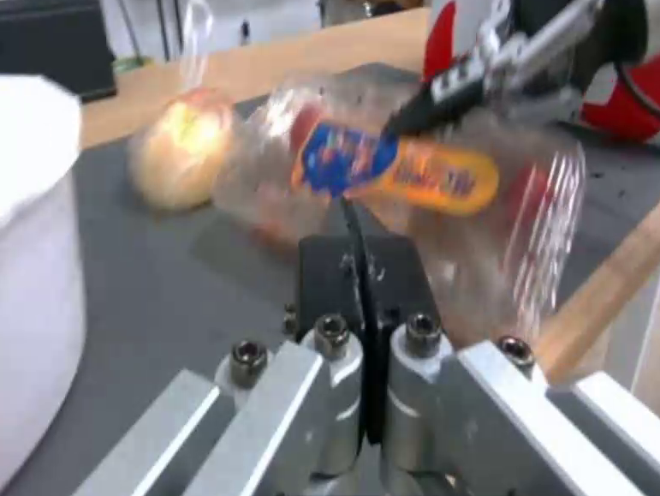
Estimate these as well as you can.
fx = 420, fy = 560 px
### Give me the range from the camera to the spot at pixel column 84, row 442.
It's about 7.0 in away.

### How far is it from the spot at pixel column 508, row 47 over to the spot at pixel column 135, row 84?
Looks like 20.4 in.

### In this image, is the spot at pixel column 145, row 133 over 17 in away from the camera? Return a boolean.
false

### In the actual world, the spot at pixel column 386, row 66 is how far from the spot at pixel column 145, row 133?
Estimated: 16.0 in.

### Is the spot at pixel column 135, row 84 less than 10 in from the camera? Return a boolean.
false

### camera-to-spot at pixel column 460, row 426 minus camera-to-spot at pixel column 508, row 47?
Roughly -4.8 in.

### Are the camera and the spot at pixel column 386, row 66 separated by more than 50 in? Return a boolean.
false

